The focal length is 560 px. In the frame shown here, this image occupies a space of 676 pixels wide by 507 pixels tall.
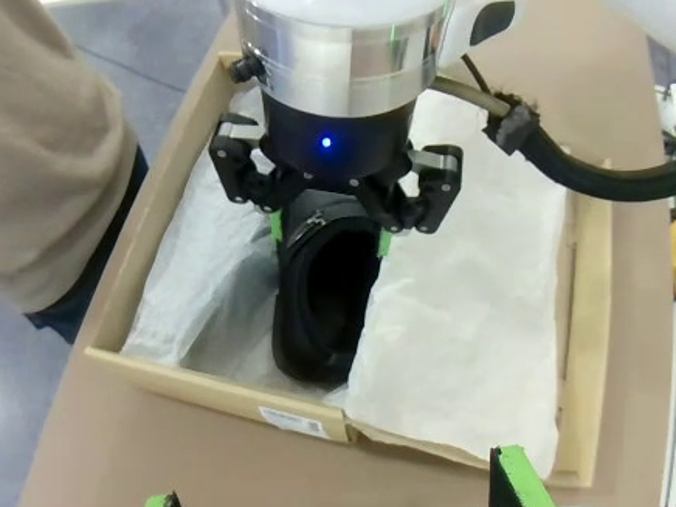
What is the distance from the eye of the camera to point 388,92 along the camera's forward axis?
223 mm

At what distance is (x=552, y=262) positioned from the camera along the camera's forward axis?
20.16 inches

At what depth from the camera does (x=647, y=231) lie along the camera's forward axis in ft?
1.808

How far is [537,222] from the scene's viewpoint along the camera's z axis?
0.516 m

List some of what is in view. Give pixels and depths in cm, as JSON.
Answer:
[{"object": "shoe", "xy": [323, 296], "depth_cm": 45.4}]

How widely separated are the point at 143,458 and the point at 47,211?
0.333 meters

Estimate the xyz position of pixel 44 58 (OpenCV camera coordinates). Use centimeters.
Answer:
(-34.7, -24.4, 59.0)

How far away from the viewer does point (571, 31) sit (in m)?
0.698

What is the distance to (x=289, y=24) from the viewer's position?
196mm

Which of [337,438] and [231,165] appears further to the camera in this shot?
[337,438]

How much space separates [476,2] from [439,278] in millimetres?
251

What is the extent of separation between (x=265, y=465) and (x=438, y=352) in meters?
0.189

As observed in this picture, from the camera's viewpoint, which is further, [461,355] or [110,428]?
[110,428]

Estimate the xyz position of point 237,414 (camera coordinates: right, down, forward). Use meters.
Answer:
(-0.091, 0.147, 0.495)

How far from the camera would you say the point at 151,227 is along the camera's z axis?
1.557ft

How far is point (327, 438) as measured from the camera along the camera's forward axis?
1.543 feet

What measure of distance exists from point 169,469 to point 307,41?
0.416 m

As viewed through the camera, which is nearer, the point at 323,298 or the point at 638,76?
the point at 323,298
